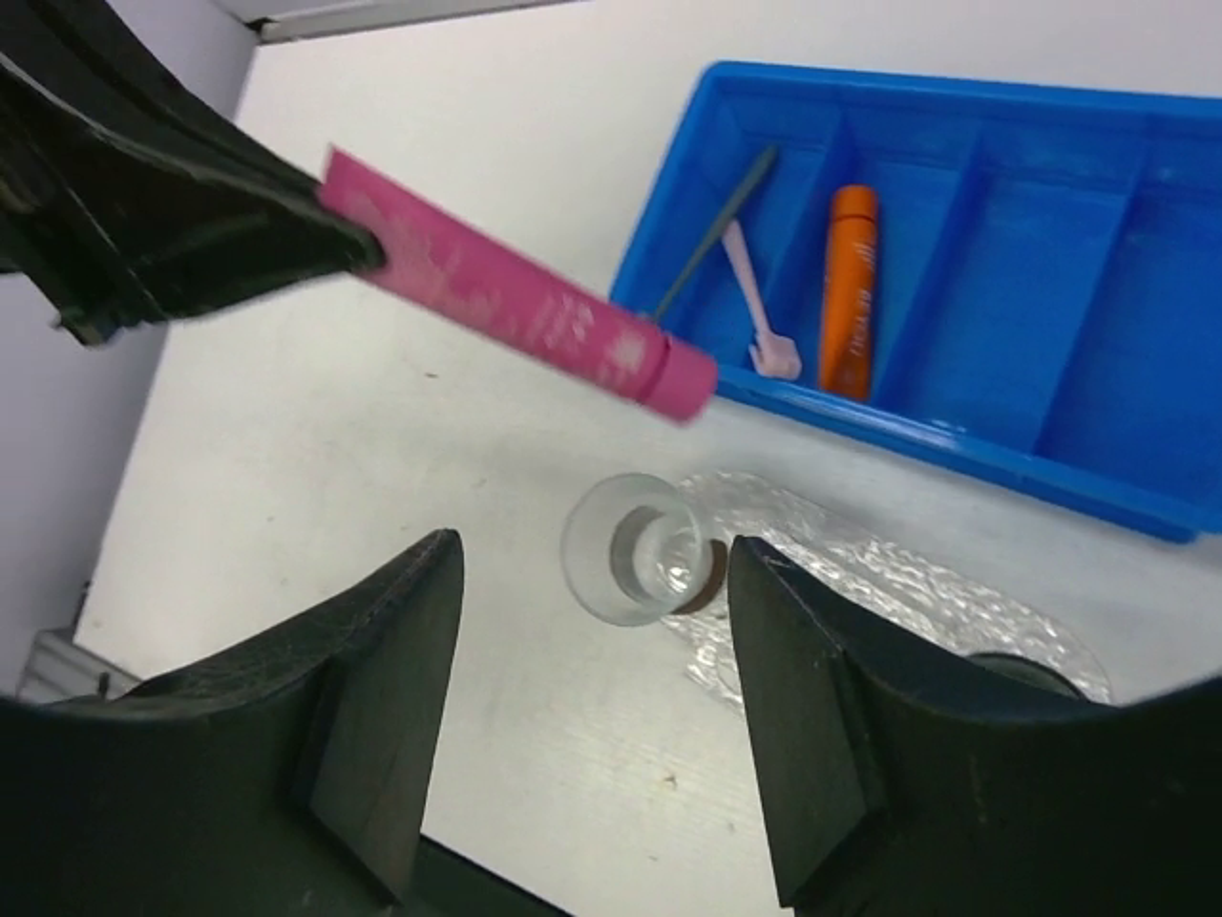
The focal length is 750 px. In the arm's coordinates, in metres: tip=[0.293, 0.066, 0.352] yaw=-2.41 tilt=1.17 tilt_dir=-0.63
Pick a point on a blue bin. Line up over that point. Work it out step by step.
Blue bin: at (1051, 291)
Where the gripper would land: (858, 617)
Offset right in the image ≈ 0.127 m
Offset up in the image ≈ 0.185 m
Image right, in the arm's axes = (cos(yaw), sin(yaw)) = (cos(-2.41), sin(-2.41)) = (-0.744, -0.668)
Image up, in the arm's axes = (-sin(yaw), cos(yaw)) = (0.668, -0.744)
Move = offset right × image right + offset up × image up = 0.127 × (-0.744, -0.668) + 0.185 × (0.668, -0.744) = (0.029, -0.222) m
Goal = tip + move = (0.293, 0.066) + (0.029, -0.222) = (0.322, -0.156) m
Length of the move = √(0.029² + (-0.222)²) = 0.224 m
Lined up before moving (within 0.02 m)? 0.224 ≥ 0.02, so no
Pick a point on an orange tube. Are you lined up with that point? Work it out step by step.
Orange tube: at (854, 205)
Where the gripper would land: (858, 617)
Offset right in the image ≈ 0.024 m
Offset up in the image ≈ 0.253 m
Image right, in the arm's axes = (cos(yaw), sin(yaw)) = (cos(-2.41), sin(-2.41)) = (-0.744, -0.668)
Image up, in the arm's axes = (-sin(yaw), cos(yaw)) = (0.668, -0.744)
Move = offset right × image right + offset up × image up = 0.024 × (-0.744, -0.668) + 0.253 × (0.668, -0.744) = (0.151, -0.204) m
Goal = tip + move = (0.293, 0.066) + (0.151, -0.204) = (0.444, -0.138) m
Length of the move = √(0.151² + (-0.204)²) = 0.254 m
Lined up (within 0.02 m)? 0.254 ≥ 0.02, so no
